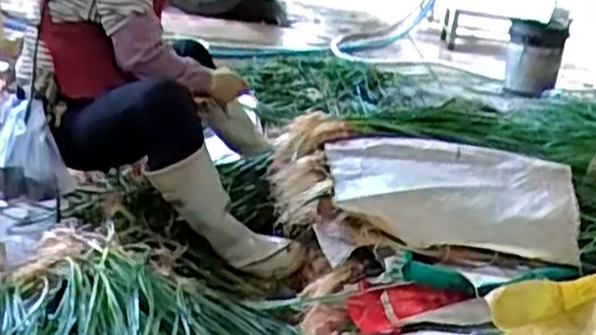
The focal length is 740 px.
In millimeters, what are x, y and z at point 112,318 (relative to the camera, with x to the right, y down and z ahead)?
(-267, 218, 1069)

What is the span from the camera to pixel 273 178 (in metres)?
1.74

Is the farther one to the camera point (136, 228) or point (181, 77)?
point (181, 77)

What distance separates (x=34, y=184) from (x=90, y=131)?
0.17 m

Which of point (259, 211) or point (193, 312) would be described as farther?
point (259, 211)

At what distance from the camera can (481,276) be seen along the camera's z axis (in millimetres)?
1385

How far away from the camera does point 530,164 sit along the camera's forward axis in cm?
166.1

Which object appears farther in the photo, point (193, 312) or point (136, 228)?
point (136, 228)

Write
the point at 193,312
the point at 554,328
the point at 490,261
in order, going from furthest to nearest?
the point at 490,261 > the point at 193,312 > the point at 554,328

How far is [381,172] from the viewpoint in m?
1.58

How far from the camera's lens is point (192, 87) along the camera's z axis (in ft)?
5.97

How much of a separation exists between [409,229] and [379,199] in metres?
0.08

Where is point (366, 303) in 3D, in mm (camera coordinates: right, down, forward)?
(121, 242, 1320)

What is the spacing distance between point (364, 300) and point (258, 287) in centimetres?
31.6

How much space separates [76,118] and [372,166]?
0.64 metres

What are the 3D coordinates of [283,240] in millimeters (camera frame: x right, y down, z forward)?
(-30, 153, 1549)

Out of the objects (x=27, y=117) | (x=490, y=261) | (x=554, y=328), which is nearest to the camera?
(x=554, y=328)

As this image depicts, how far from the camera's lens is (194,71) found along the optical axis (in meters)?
1.78

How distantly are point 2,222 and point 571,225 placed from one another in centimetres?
122.6

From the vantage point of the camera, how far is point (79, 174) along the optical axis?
169.0cm

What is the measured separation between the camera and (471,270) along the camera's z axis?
1.39 meters

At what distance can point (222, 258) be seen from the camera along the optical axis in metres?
1.54

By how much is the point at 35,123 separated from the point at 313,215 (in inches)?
23.28
